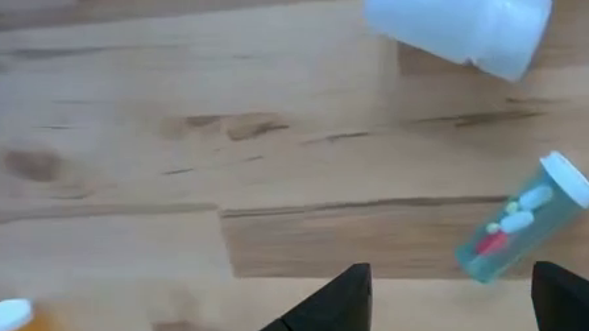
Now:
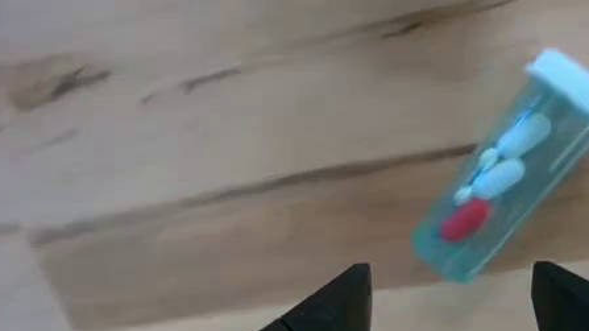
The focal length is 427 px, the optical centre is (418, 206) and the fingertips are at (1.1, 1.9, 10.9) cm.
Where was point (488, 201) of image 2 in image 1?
[508, 234]
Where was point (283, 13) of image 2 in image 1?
[399, 104]
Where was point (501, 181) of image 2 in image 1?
[518, 223]
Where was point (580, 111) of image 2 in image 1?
[566, 193]
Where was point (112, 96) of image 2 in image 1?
[287, 139]
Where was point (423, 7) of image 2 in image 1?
[483, 111]
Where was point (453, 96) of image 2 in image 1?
[496, 167]
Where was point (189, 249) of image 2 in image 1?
[314, 235]
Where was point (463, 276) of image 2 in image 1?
[485, 278]
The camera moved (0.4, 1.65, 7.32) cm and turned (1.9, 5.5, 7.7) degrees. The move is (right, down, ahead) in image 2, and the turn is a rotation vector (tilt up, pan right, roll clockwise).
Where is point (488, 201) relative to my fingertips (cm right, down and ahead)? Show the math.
Match in image 1: (508, 234)
Lens distortion: small
With the camera's turn undone = (508, 234) rotated by (-1.9, -5.5, -7.7) degrees = (470, 238)
Shift in y = 238 - 201 = 37 px
Pixels from centre = 238 - 206 = 32 px
Depth = (focal length · move down - pixels from centre · move ahead) / shift = (427 · 1.65 - 32 · 7.32) / 37 = (704.55 - 234.24) / 37 = 470.31 / 37 = 12.7 cm
Right of the camera = (x - centre x) · depth / focal length = (488 - 418) · 12.7 / 427 = 2.1 cm
Down from the camera = (y - centre y) · depth / focal length = (201 - 206) · 12.7 / 427 = -0.1 cm
Offset = (right, down, depth) - fingertips = (2.1, -0.1, 12.7) - (1.1, 1.9, 10.9) = (1.0, -2.0, 1.8) cm
If I closed now, would that point be between the fingertips? no
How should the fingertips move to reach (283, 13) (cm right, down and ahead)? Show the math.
Match in image 1: (399, 104)
Lens distortion: small
With the camera's turn undone = (399, 104) rotated by (-1.9, -5.5, -7.7) degrees = (345, 124)
Shift in y = 124 - 13 = 111 px
Pixels from centre = 124 - 206 = -82 px
Depth = (focal length · move down - pixels from centre · move ahead) / shift = (427 · 1.65 - (-82) · 7.32) / 111 = (704.55 - (-600.24)) / 111 = 1304.79 / 111 = 11.8 cm
Right of the camera = (x - centre x) · depth / focal length = (283 - 418) · 11.8 / 427 = -3.7 cm
Down from the camera = (y - centre y) · depth / focal length = (13 - 206) · 11.8 / 427 = -5.3 cm
Offset = (right, down, depth) - fingertips = (-3.7, -5.3, 11.8) - (1.1, 1.9, 10.9) = (-4.8, -7.2, 0.9) cm
If I closed now, would that point be between the fingertips? no
